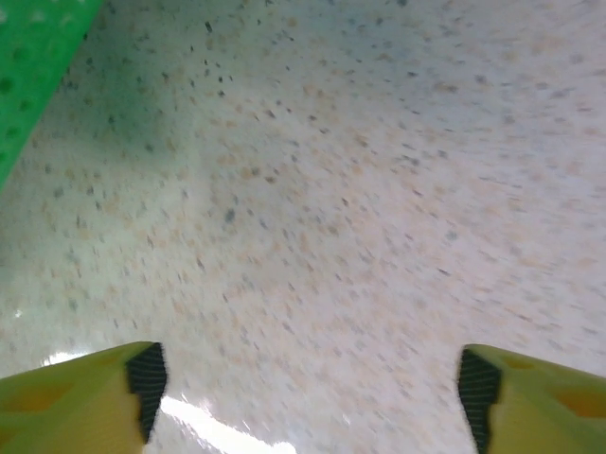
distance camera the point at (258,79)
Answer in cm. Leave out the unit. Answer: 13.6
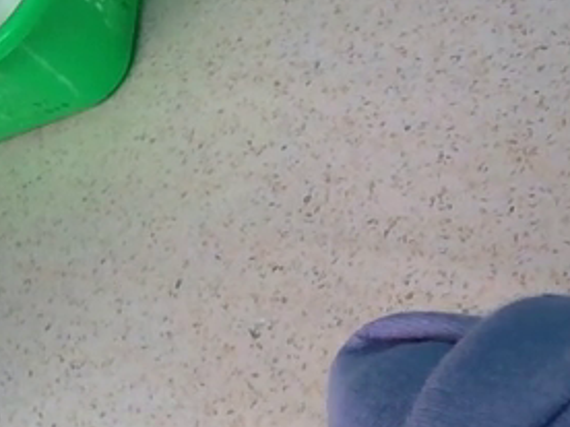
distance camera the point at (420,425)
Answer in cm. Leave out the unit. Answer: 7.9
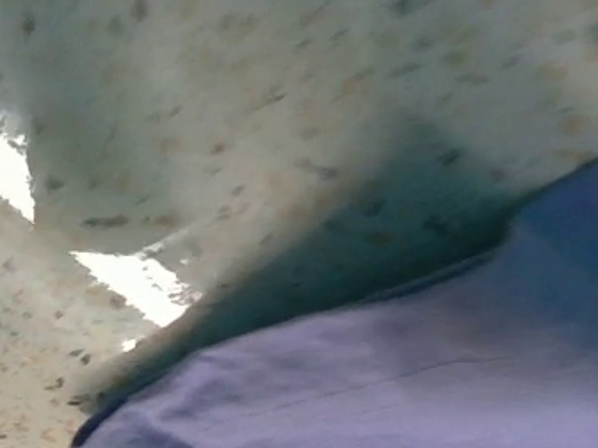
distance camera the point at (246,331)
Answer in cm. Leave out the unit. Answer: 12.5
